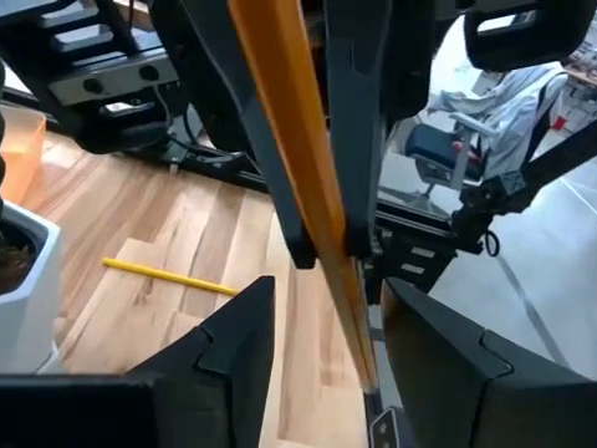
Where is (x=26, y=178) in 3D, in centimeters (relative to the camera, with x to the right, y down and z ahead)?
(-36.5, -6.1, 53.7)

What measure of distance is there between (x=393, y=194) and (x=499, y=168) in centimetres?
67.0

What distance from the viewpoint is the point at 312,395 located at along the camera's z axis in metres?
0.43

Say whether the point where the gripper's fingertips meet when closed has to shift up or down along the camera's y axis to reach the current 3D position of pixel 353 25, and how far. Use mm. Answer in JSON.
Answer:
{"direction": "up", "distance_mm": 66}

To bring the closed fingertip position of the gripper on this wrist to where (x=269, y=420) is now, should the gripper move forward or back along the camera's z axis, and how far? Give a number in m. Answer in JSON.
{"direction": "forward", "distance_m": 0.282}

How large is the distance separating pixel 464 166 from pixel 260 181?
1.70 m

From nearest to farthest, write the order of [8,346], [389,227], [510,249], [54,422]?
[54,422]
[8,346]
[389,227]
[510,249]

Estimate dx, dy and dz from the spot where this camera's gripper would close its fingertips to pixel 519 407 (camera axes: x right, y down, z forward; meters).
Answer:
(0.019, 0.004, -0.057)

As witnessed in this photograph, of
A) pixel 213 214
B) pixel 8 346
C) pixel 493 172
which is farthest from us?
pixel 493 172

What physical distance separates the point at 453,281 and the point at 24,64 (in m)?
2.42

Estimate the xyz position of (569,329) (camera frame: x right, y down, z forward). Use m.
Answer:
(1.560, 0.606, 2.295)

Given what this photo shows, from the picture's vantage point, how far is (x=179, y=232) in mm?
568

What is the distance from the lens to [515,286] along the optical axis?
97.11 inches

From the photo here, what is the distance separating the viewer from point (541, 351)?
2050 mm

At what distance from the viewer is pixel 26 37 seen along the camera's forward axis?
0.420ft

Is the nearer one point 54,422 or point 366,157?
point 54,422

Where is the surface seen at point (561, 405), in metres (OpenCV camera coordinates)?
(0.030, 0.021, 0.046)

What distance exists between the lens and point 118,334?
1.352 ft

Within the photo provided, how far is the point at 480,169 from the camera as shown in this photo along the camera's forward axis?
6.983 ft

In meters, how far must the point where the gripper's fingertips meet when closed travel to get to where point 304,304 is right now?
0.43

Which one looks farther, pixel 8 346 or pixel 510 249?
pixel 510 249

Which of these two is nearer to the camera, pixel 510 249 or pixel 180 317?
pixel 180 317

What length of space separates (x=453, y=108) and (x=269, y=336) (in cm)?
257.6

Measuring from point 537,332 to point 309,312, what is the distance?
213.9 cm

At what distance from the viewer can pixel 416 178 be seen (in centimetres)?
251.8

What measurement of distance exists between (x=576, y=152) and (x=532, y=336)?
183.5 centimetres

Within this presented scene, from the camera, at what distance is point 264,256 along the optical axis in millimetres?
583
